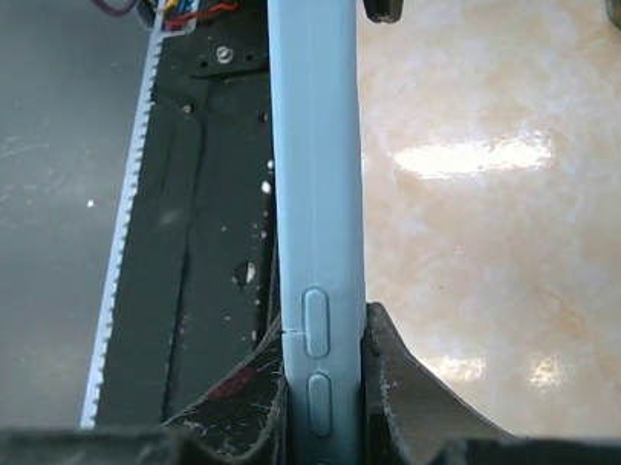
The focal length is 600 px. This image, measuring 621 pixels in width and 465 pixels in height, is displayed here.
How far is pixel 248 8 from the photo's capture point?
0.491m

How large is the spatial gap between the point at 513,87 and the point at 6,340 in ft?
1.374

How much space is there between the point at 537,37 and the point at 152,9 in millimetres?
332

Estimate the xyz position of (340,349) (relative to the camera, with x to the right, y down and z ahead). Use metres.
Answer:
(0.005, 0.018, 0.090)

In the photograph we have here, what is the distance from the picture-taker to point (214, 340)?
0.413 metres

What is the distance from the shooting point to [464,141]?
39.6cm

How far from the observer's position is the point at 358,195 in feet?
0.282

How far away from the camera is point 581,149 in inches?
14.37

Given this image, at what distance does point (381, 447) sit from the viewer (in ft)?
0.243

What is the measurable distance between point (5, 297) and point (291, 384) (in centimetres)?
46.2

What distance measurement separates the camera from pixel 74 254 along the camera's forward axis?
479 millimetres

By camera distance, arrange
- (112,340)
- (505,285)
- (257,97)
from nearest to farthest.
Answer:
(505,285), (112,340), (257,97)

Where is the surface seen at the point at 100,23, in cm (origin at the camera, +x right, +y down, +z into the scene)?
(-19.0, -18.9, 55.7)

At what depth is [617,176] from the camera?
0.351 m

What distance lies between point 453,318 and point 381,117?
0.154 m

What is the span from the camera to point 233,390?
0.307 ft

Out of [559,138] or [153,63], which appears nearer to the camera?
[559,138]

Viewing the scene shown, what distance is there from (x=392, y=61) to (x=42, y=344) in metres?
0.335

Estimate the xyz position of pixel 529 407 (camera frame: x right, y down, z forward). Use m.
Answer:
(0.124, 0.099, 0.329)

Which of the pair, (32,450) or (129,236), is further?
(129,236)

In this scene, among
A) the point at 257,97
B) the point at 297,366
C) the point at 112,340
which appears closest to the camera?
the point at 297,366

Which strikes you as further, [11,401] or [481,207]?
[11,401]

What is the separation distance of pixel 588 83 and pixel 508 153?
69mm
